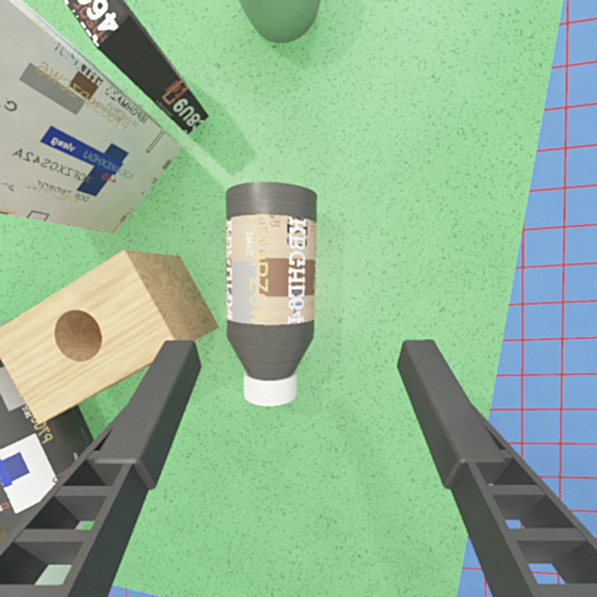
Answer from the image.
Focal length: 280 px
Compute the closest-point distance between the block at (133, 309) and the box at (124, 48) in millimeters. 76
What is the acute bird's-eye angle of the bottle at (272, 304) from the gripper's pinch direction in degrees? 89
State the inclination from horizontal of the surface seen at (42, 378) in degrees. 0
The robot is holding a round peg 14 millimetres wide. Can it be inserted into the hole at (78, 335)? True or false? true
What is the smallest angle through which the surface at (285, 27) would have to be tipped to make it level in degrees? 82
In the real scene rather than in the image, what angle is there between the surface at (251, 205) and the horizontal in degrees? 12
